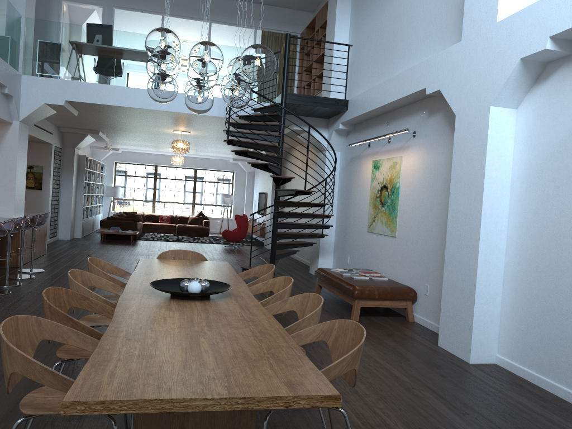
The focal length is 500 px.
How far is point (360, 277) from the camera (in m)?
7.12
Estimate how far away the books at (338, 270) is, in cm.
767.8
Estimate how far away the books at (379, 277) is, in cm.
717.4
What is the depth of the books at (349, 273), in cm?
737.8
